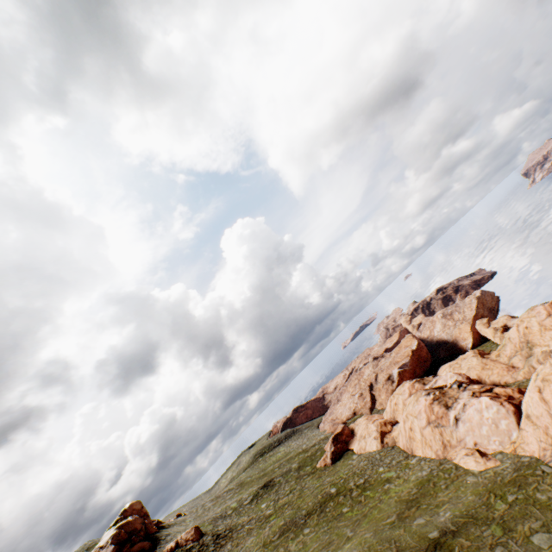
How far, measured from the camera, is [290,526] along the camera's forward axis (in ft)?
112

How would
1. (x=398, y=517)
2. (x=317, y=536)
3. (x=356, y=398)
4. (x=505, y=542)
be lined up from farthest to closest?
(x=356, y=398), (x=317, y=536), (x=398, y=517), (x=505, y=542)

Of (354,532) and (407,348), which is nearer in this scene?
(354,532)

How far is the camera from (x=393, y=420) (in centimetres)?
4903

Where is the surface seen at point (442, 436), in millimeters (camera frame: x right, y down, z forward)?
(19860, 19142, 32844)

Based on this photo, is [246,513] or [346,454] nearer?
[246,513]

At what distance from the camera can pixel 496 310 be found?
261 ft

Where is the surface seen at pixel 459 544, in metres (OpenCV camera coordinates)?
(11.95, 17.52, 18.00)

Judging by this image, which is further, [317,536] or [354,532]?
[317,536]

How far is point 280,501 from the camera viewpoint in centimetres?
4378

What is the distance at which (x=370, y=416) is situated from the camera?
57.7m

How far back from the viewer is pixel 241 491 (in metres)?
58.2

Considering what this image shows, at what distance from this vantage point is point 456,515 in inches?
830

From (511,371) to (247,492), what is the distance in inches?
2081

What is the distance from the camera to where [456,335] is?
7800 cm

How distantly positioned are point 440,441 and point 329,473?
2127 cm

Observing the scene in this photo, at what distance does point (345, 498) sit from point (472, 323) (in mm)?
61509

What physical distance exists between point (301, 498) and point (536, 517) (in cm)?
3170

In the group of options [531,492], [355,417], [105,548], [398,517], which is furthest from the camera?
[355,417]

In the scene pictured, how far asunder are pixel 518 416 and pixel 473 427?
4555 millimetres

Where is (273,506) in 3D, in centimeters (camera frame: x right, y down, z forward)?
(-34, 3592, 4297)

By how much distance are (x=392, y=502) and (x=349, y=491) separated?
29.8 ft

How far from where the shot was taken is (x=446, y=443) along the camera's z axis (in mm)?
32312
